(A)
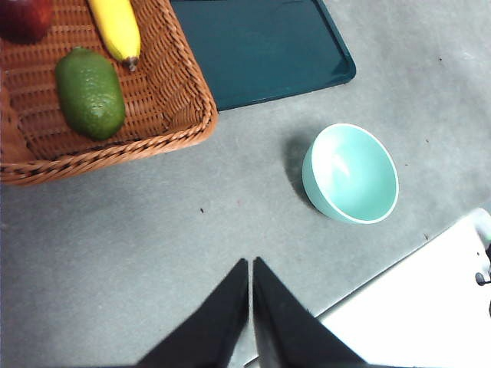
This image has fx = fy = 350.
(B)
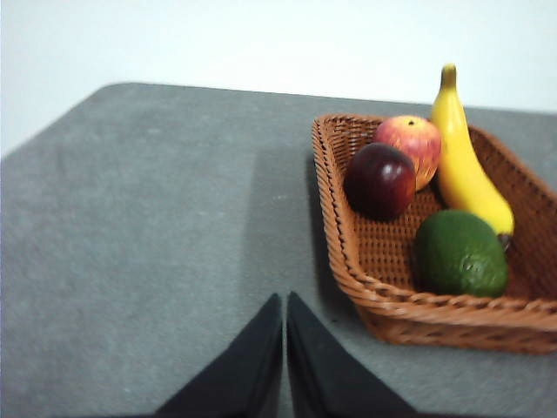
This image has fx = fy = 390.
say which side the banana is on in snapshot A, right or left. left
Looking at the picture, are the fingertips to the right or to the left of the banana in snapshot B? left
